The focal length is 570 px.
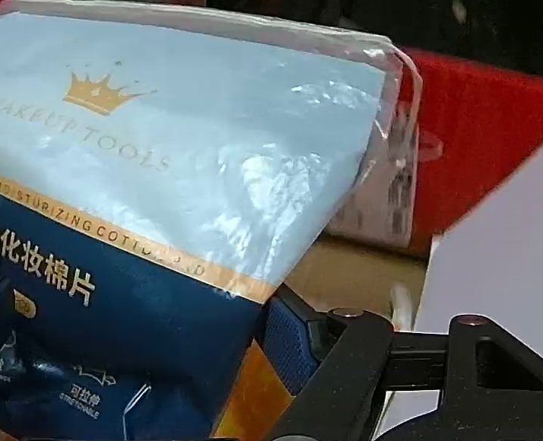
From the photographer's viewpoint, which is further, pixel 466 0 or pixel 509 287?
pixel 466 0

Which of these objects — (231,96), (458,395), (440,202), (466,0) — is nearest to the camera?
(458,395)

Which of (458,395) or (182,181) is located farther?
(182,181)

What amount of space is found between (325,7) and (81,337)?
991mm

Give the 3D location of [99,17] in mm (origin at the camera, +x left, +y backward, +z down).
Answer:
(55, -171, -66)

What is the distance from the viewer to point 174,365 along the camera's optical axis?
130 mm

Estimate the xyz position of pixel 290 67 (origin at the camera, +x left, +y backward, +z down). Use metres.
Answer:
(-0.006, -0.154, -0.042)

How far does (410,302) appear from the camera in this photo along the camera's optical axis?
0.944 ft

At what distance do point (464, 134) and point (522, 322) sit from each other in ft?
0.300

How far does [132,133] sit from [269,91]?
3.9 cm

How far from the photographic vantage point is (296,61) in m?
0.156

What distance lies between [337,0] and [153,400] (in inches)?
38.67

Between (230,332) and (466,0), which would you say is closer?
(230,332)

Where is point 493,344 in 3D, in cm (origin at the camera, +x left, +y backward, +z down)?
(-3.8, -8.9, 2.1)

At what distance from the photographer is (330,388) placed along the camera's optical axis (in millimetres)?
79

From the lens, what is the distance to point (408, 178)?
272mm

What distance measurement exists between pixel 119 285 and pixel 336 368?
0.064 metres

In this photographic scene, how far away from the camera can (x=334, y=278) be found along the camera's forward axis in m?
0.306

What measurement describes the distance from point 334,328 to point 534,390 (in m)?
0.041

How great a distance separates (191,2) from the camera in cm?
98.1

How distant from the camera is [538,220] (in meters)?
0.214

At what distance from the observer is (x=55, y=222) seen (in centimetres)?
13.5

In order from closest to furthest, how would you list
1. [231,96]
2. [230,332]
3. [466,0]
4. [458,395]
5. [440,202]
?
[458,395]
[230,332]
[231,96]
[440,202]
[466,0]
